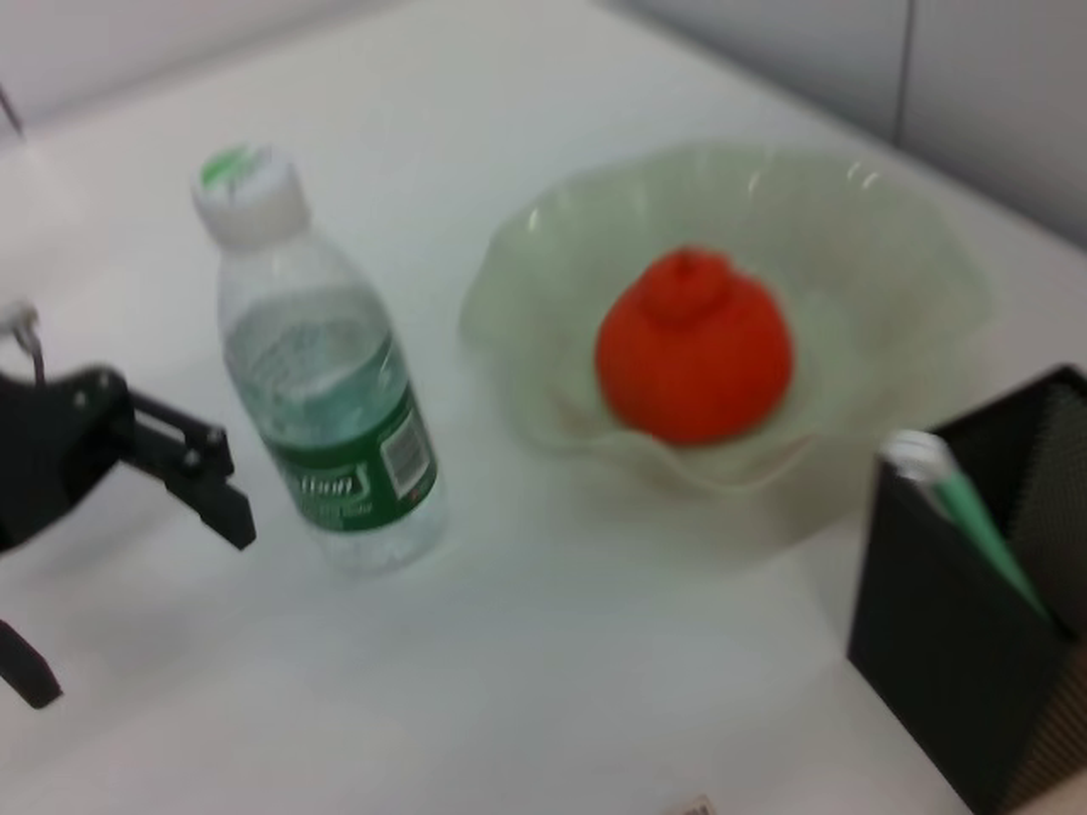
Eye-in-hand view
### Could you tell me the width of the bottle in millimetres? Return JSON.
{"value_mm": 58}

